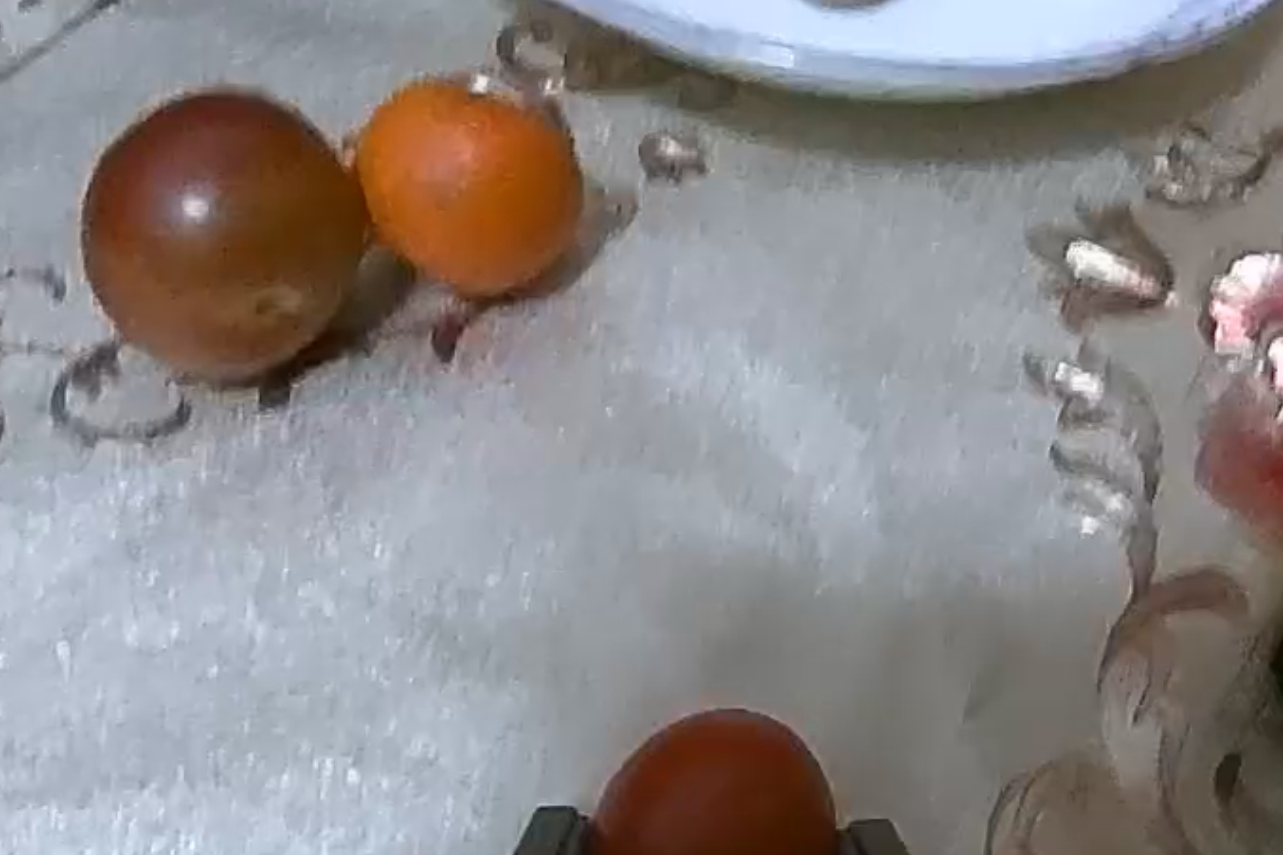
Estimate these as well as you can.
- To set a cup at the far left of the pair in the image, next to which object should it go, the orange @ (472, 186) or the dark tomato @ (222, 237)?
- the dark tomato
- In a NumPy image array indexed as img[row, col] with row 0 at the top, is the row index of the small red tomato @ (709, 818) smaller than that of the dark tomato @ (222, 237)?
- no
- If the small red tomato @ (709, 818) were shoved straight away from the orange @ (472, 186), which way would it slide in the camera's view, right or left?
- right
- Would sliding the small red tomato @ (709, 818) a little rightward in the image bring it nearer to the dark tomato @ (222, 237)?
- no
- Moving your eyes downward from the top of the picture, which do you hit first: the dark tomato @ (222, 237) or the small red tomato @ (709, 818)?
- the dark tomato
